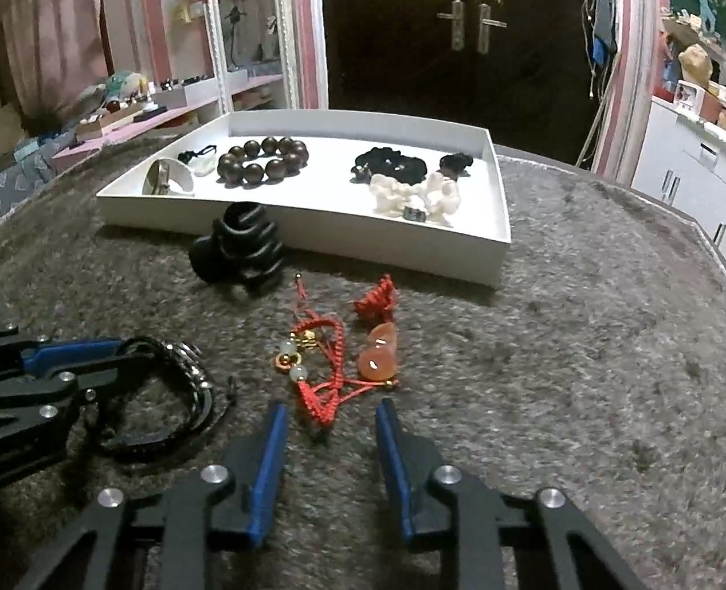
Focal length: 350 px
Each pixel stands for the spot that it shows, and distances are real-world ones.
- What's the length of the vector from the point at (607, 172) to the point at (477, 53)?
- 842 mm
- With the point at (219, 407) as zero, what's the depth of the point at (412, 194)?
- 105 mm
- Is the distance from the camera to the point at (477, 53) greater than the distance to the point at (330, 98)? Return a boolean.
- false
